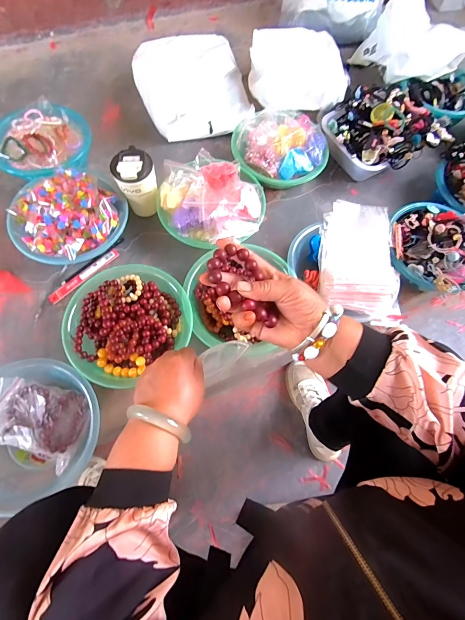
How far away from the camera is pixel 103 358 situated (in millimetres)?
568

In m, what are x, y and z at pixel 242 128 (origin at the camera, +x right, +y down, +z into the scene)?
(0.026, -0.460, 0.777)

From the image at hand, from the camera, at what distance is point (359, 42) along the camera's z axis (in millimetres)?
1021

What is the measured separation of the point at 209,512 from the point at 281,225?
2.294ft

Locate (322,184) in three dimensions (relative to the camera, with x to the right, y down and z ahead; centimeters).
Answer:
(24.0, -33.5, 81.4)

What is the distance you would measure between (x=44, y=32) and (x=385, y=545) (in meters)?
1.457

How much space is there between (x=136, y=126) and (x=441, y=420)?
0.941 m

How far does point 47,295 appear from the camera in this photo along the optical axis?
66.7 centimetres

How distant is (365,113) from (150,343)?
2.520ft

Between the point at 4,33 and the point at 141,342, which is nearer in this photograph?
the point at 141,342

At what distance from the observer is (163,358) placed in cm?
35.4

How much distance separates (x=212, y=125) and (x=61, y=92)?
466mm

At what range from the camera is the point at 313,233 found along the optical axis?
68.5 centimetres

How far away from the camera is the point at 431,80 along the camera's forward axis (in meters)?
0.889

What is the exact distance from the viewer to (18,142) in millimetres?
688

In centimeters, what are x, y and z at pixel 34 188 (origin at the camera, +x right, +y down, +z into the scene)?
(-41.2, -25.2, 63.6)

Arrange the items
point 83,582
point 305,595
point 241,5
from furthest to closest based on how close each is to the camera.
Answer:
point 241,5, point 83,582, point 305,595

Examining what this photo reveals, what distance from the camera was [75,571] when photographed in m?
0.247

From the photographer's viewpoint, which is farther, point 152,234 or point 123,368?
point 152,234

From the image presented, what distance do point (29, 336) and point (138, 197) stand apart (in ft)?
1.225

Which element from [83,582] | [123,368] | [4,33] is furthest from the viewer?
[4,33]

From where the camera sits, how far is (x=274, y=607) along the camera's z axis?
0.216 m

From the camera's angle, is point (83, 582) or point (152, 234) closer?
point (83, 582)
